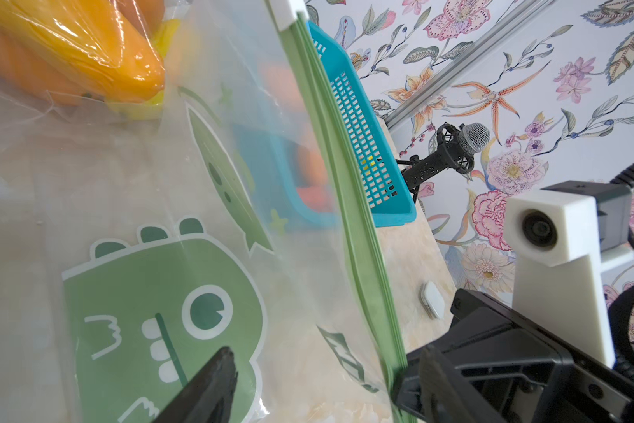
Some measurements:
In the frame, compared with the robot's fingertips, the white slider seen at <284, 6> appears higher.
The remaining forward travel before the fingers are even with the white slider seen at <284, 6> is 40mm.
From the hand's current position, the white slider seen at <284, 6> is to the left.
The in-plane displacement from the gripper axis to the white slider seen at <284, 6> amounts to 14mm to the left and 106mm up.
